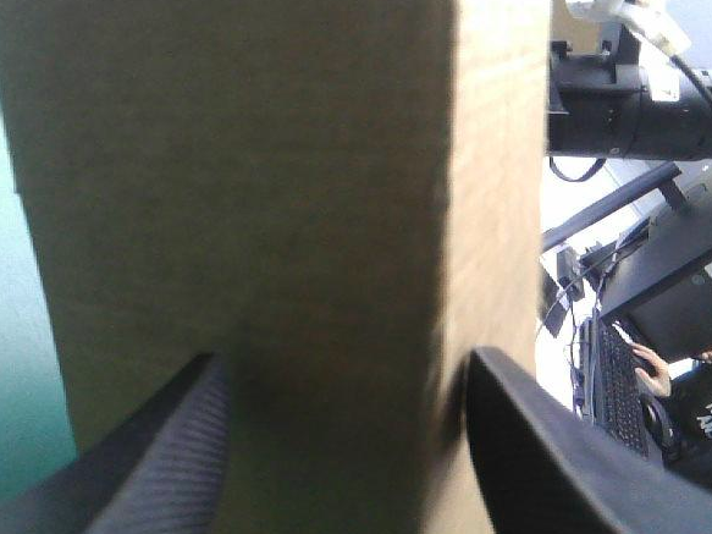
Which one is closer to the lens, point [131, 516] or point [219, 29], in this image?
point [131, 516]
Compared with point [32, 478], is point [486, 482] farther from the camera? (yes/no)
no
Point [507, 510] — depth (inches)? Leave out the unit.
3.9
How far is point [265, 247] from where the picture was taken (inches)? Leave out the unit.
4.3
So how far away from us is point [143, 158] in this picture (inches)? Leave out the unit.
4.6
